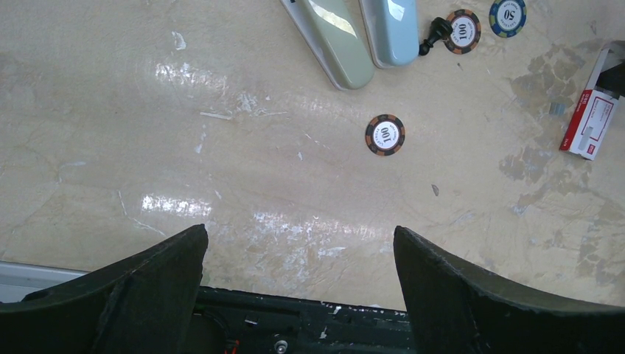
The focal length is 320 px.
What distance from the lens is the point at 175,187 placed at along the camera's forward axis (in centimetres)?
27.8

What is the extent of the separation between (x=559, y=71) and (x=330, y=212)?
11.22 inches

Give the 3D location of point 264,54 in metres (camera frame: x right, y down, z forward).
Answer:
(-0.046, -0.107, 0.270)

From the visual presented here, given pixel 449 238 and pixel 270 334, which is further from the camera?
pixel 449 238

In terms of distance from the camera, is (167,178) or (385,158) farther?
(385,158)

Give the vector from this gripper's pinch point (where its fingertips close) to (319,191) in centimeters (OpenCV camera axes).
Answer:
(1.0, -1.3, 15.7)

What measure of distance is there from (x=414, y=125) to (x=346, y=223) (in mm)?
117

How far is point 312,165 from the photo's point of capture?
29.9 cm

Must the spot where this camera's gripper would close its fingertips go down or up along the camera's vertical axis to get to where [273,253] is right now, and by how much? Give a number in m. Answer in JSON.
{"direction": "down", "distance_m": 0.047}

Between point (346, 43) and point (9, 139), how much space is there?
0.27 meters

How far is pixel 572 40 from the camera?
326 mm

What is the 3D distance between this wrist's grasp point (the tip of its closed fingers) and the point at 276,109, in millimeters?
162

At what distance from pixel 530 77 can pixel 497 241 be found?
0.593ft

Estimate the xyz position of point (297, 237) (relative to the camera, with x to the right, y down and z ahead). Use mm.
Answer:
(-20, 57, 311)

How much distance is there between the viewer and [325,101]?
11.37 inches

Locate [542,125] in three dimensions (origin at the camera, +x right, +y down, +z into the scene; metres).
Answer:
(0.245, -0.059, 0.340)

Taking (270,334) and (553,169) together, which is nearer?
(270,334)

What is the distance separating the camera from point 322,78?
284mm

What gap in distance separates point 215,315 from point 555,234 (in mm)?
394

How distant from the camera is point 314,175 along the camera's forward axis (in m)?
0.30

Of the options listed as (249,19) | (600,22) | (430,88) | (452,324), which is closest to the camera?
(452,324)

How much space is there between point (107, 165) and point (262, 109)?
13.9 centimetres

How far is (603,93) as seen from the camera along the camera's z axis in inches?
13.18

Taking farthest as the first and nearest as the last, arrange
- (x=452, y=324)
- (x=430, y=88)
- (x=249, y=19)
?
1. (x=430, y=88)
2. (x=249, y=19)
3. (x=452, y=324)

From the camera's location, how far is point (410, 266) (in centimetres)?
12.2

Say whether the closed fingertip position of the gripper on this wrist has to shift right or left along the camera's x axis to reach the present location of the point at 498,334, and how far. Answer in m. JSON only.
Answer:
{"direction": "right", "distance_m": 0.046}

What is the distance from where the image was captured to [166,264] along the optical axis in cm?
10.5
